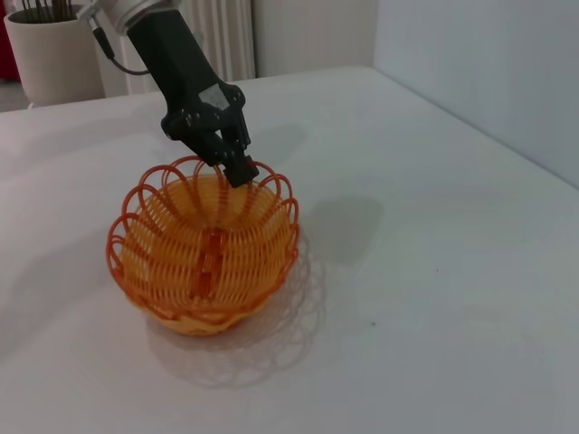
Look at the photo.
what is distance between the pale pot at <51, 45> and the surface at <20, 287>
Measure in millimetres. 1768
Tell me which of the surface at <404, 245> and the pale pot at <51, 45> sits nearer to the lens. surface at <404, 245>
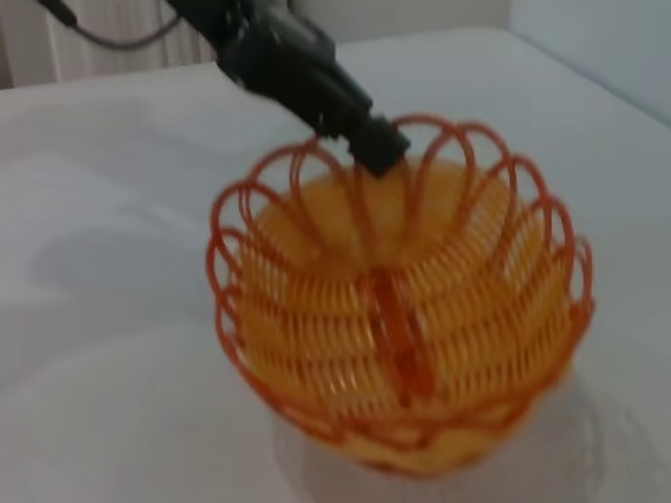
what is distance between the surface at <44, 384> and the surface at <17, 248>
Measure in millimetres. 123
Tell me which of the surface at <17, 248> and the surface at <44, 384> sits nearer to the lens. surface at <44, 384>
